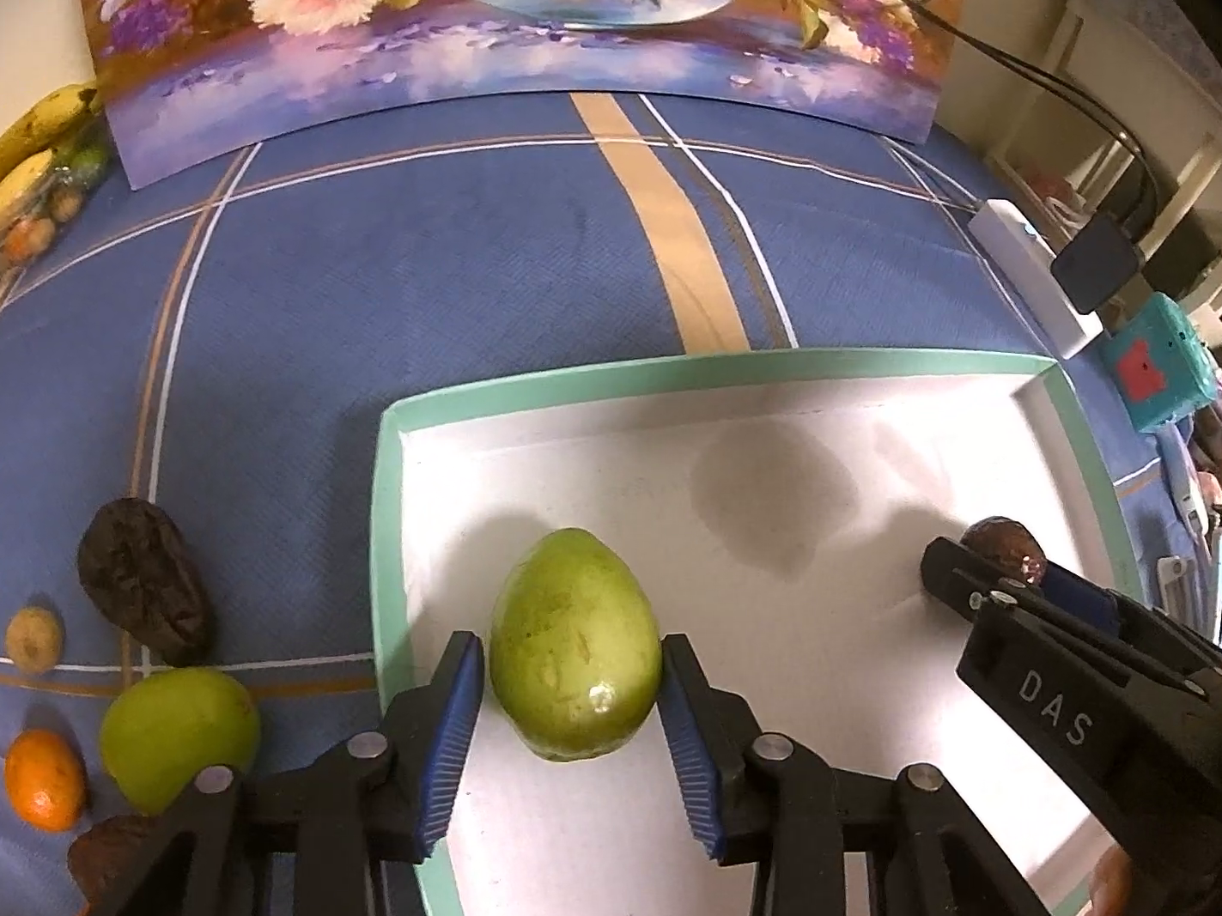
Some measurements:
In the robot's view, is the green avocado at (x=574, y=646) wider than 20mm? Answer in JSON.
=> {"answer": true}
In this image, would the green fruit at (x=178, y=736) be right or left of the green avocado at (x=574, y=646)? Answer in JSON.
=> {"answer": "left"}
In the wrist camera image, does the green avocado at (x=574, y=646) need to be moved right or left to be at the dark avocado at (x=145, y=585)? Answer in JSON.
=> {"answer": "left"}
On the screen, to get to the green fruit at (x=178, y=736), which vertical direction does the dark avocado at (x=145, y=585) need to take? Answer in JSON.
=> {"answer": "down"}
